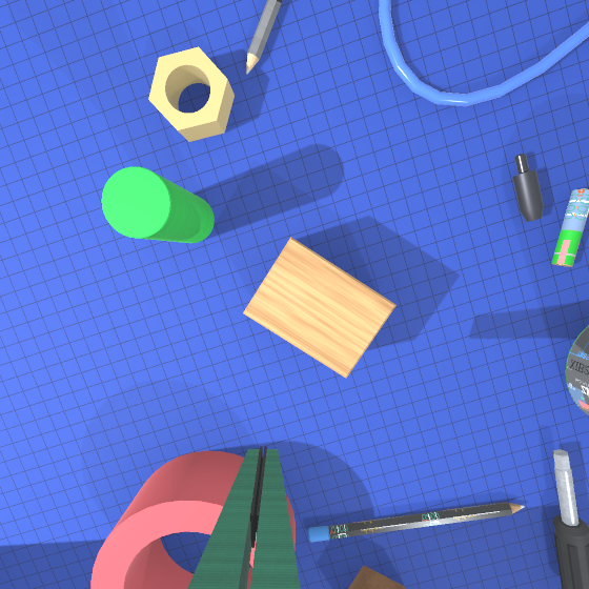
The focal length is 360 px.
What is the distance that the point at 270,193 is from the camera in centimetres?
21.7

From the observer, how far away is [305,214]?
0.218m

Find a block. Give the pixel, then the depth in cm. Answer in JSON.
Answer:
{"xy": [319, 307], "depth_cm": 18.1}

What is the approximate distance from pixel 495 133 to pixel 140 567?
13.26 inches

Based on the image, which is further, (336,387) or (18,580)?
(18,580)

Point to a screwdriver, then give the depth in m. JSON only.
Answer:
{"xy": [570, 529], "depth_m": 0.222}

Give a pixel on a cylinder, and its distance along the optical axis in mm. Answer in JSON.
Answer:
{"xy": [155, 207], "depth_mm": 147}

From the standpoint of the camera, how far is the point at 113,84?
0.212m

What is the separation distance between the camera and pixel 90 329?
0.230m

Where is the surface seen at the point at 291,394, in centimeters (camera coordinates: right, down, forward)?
(-0.2, 6.5, 23.2)

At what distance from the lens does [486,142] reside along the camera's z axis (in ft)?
0.693

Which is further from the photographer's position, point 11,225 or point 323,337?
point 11,225

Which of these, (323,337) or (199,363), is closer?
(323,337)

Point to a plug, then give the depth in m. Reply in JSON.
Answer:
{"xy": [527, 190], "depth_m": 0.204}

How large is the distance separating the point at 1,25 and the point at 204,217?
169mm

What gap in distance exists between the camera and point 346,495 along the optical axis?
0.783 feet

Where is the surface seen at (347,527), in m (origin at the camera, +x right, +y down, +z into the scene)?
(0.035, 0.154, 0.235)

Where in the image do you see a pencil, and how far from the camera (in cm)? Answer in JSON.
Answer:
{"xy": [412, 521], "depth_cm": 23.2}

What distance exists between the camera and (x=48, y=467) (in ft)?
0.791

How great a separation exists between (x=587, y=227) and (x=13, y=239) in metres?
0.354

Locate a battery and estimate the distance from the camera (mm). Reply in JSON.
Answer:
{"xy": [572, 228], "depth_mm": 206}

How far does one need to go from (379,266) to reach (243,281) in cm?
8.5

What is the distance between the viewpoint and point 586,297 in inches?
8.67
